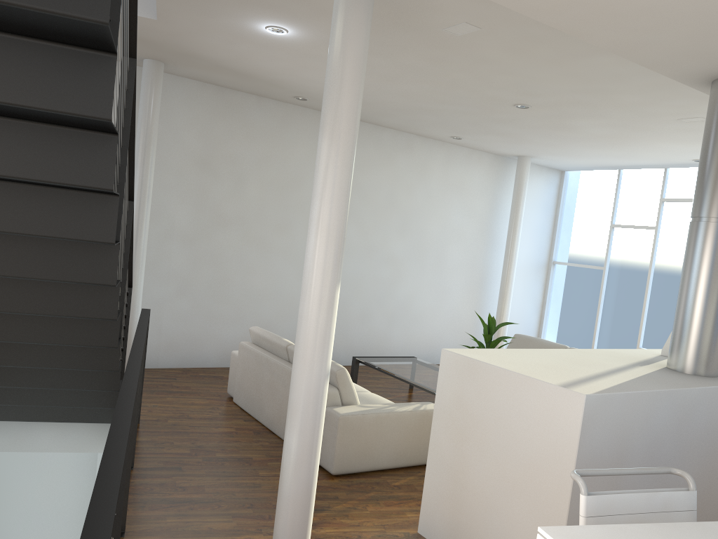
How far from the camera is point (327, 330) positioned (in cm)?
235

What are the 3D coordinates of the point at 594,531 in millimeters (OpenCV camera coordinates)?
(494, 516, 1305)

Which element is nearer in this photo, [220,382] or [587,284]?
[220,382]

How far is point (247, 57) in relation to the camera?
4205 mm

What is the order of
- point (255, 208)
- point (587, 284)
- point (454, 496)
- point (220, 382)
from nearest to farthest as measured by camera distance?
point (454, 496) → point (220, 382) → point (255, 208) → point (587, 284)

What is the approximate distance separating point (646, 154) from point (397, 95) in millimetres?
2689

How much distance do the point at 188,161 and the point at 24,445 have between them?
8.15 ft

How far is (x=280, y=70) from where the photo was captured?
4.45 meters

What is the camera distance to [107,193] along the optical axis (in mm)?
2010

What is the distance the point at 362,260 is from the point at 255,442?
112 inches

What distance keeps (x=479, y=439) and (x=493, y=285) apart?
16.1 feet

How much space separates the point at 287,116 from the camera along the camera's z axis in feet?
18.3

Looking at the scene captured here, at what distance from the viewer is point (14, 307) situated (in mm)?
2420

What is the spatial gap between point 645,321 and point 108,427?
543 cm

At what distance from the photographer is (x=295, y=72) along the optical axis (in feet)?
14.6

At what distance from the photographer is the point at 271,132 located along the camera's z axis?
18.1ft

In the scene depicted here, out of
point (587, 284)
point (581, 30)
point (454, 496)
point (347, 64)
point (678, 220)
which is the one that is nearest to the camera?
point (347, 64)

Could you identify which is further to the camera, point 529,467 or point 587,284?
point 587,284

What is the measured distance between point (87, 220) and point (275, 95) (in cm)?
357

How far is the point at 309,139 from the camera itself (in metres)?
5.72

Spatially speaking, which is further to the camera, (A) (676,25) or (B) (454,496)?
(B) (454,496)

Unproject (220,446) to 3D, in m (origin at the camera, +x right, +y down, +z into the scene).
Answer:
(-0.80, 0.92, 3.58)

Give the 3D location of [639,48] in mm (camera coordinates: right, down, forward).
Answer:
(1159, -983, 2573)
